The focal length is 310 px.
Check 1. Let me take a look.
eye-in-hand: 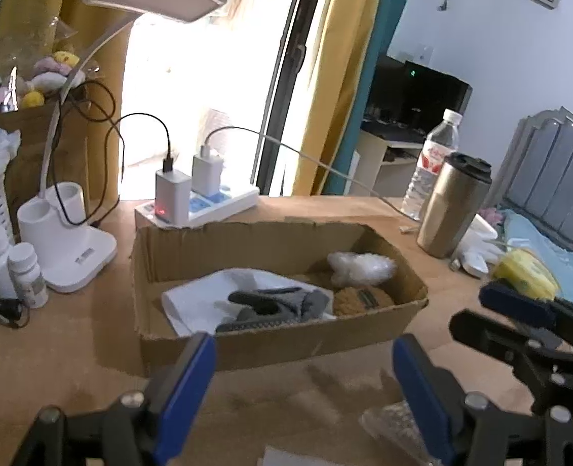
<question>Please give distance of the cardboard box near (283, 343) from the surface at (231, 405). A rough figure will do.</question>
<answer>I get 7 centimeters.</answer>
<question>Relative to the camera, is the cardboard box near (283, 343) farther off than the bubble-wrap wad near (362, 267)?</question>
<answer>No</answer>
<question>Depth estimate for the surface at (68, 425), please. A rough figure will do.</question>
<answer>The surface at (68, 425) sits about 6 centimeters away.</answer>
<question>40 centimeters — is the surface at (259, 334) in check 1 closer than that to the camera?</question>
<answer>Yes</answer>
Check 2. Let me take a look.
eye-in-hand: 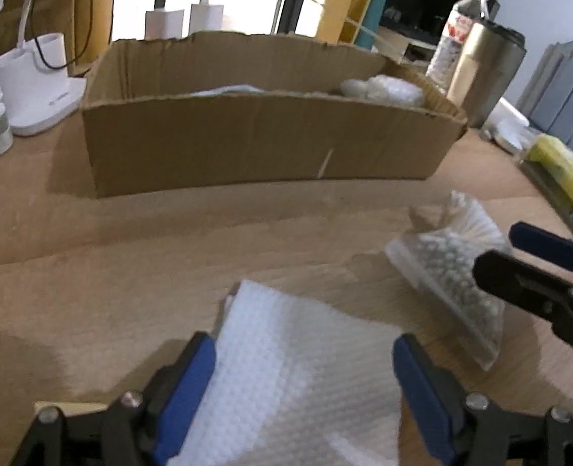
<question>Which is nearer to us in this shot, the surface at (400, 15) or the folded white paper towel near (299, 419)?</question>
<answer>The folded white paper towel near (299, 419) is closer to the camera.</answer>
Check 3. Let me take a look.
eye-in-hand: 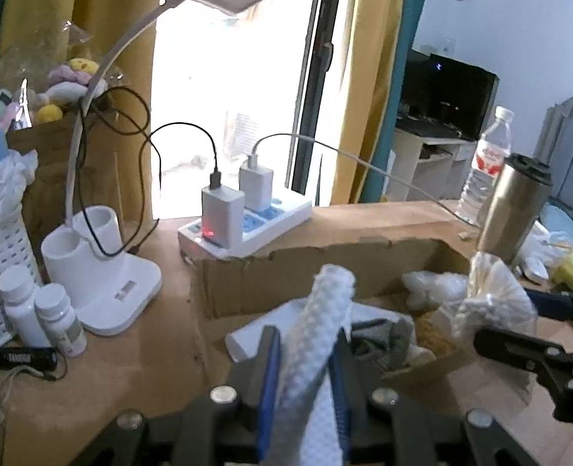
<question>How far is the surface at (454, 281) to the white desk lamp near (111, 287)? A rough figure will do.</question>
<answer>It comes to 33 centimeters.</answer>
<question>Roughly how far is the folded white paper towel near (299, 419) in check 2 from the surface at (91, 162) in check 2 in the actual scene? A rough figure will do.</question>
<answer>About 16 centimeters apart.</answer>
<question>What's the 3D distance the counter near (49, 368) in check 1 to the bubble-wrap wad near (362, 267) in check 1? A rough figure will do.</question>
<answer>About 31 centimeters apart.</answer>
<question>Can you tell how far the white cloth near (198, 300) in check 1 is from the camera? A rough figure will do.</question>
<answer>The depth is 27 centimeters.</answer>
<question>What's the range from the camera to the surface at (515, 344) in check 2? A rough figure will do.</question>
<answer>15 centimeters.</answer>
